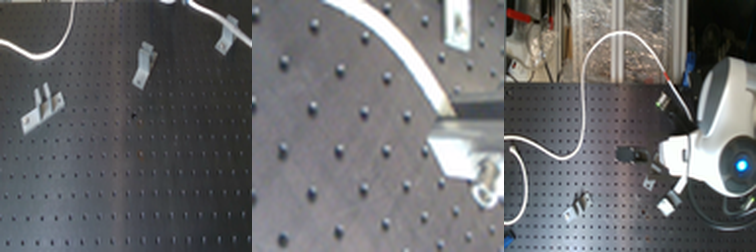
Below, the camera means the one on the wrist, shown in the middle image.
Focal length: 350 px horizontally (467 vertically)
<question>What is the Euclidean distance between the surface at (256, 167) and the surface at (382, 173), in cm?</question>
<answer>7.9 centimeters</answer>
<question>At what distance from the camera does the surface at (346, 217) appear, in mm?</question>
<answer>197 millimeters</answer>
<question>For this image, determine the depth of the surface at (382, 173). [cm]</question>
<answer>21.4 centimeters</answer>
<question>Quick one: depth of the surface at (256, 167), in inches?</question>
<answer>6.5 inches</answer>
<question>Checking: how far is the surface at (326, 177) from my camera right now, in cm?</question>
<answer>19.0 centimeters</answer>
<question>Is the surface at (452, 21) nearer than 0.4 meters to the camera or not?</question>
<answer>yes</answer>
